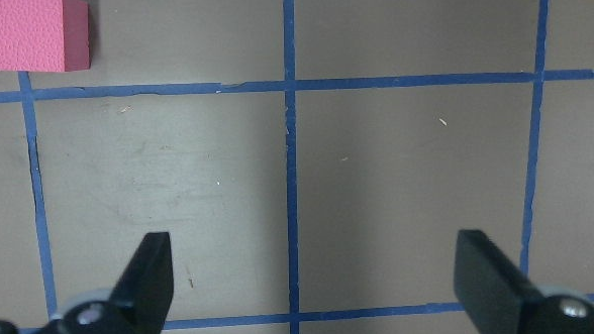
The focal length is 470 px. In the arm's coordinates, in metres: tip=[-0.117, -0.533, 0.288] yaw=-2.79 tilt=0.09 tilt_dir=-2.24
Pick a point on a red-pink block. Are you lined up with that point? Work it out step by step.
Red-pink block: pixel (33, 31)
Where the gripper would land: (274, 119)
Error right in the picture: about -0.186 m
Error up in the picture: about 0.081 m
Picture right, in the arm's axes = (cos(yaw), sin(yaw)) = (cos(-2.79), sin(-2.79)) = (-0.939, -0.344)
Picture up, in the arm's axes = (-sin(yaw), cos(yaw)) = (0.344, -0.939)
Move = error right * picture right + error up * picture up = -0.186 * (-0.939, -0.344) + 0.081 * (0.344, -0.939) = (0.203, -0.012) m
New position = tip + move = (-0.117, -0.533) + (0.203, -0.012) = (0.086, -0.545) m
Distance to move = sqrt(0.203^2 + (-0.012)^2) = 0.203 m
Lined up (within 0.02 m)? 0.203 >= 0.02, so no
